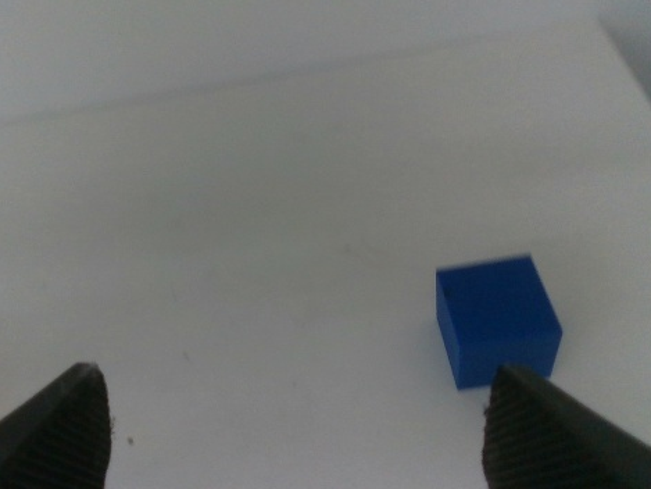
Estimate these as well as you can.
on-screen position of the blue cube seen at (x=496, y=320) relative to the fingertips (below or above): Above
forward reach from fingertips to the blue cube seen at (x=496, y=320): 185 millimetres
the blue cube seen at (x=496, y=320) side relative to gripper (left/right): Right
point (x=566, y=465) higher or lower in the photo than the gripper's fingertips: Lower
